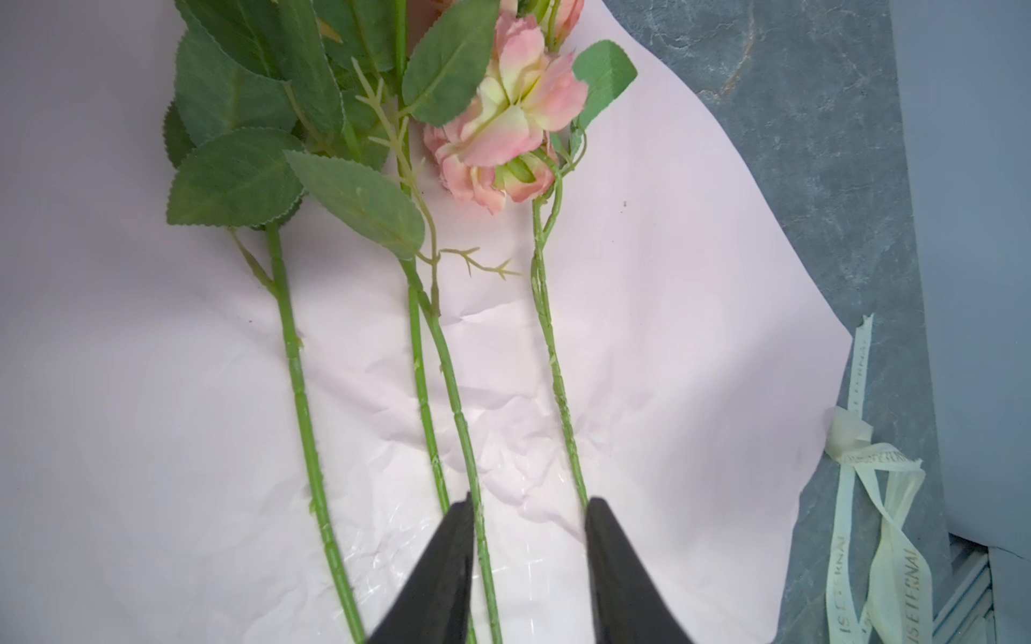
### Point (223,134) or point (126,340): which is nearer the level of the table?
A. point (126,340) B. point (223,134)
A.

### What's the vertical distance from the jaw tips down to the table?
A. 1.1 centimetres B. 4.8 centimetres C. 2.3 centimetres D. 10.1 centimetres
D.

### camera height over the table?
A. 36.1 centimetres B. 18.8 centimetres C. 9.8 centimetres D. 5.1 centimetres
B.

